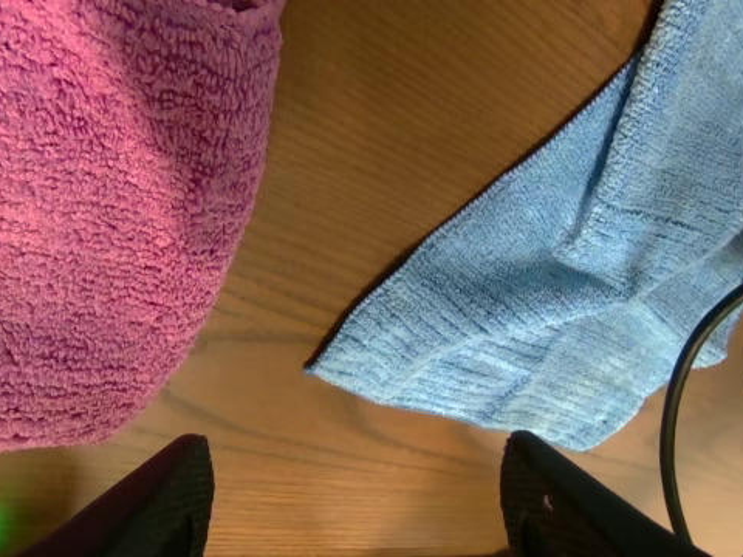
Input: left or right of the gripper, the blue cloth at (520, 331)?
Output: Right
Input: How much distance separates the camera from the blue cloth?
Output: Approximately 0.298 meters
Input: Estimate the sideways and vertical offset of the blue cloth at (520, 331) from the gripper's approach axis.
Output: 0.103 meters right; 0.086 meters down
